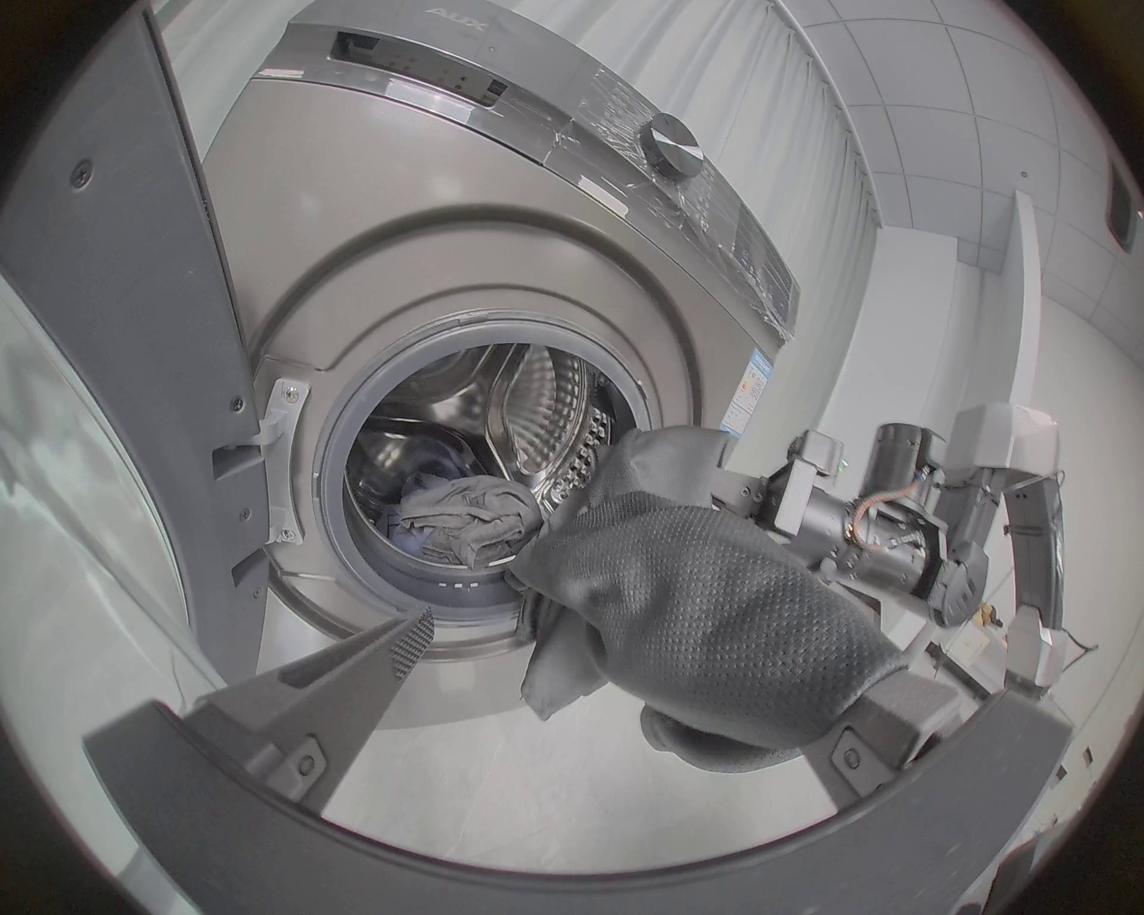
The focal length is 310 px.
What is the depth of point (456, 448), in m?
0.528
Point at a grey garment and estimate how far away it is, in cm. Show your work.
Position in the image: (478, 519)
Edges: (427, 536), (536, 502)
Size in the image = sqrt((536 - 427)**2 + (536 - 502)**2) = 114 px
Actual size ~ 16.1 cm
Distance from the camera = focal length * actual size / size in the image = 310 * 16.1 / 114 = 43.8 cm
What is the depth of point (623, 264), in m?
0.224
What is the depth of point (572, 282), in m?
0.219
